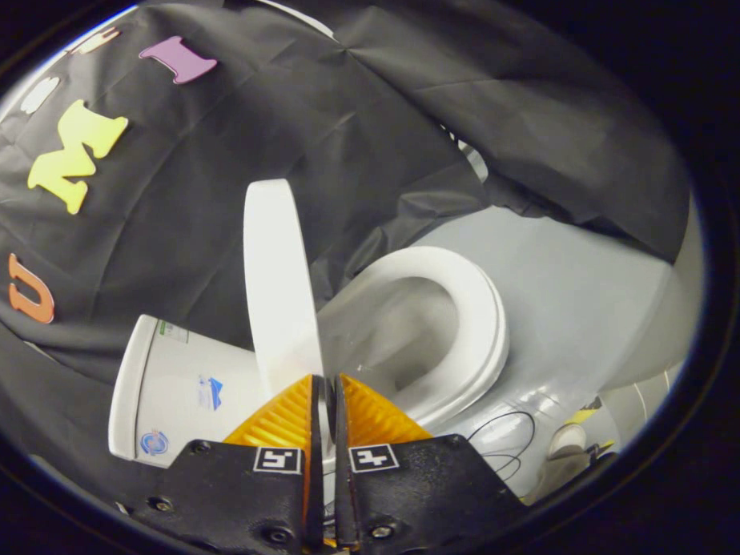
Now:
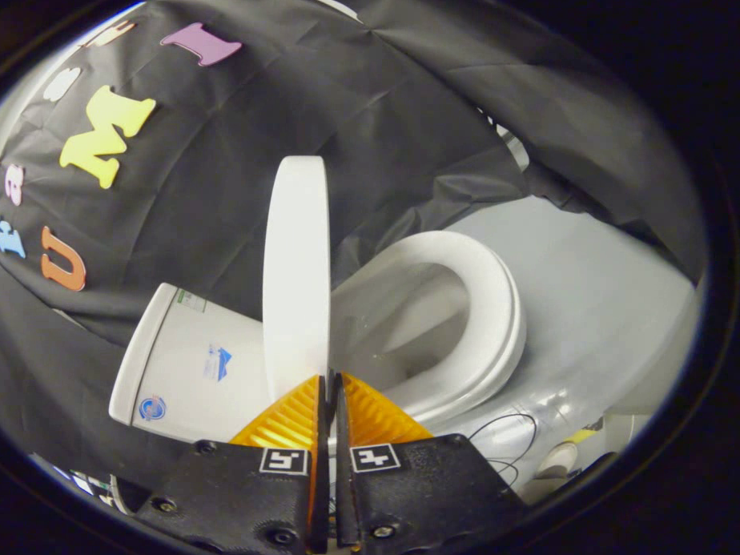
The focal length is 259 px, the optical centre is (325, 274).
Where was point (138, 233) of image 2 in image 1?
[109, 261]
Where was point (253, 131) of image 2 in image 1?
[223, 155]
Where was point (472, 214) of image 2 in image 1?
[436, 228]
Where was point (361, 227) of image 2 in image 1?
[330, 249]
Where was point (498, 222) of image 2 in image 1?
[463, 233]
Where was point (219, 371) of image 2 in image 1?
[213, 400]
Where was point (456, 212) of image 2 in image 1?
[422, 228]
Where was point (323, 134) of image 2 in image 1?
[292, 157]
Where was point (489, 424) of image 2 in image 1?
[488, 423]
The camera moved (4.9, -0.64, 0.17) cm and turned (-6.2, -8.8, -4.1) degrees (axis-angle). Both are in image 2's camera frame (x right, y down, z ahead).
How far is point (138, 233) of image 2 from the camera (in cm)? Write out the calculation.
In image 1: (109, 261)
Lens distortion: too large to triangulate
Depth ≈ 79.8 cm
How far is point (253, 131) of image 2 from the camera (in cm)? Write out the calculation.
In image 1: (223, 155)
Lens distortion: too large to triangulate
Depth ≈ 73.3 cm
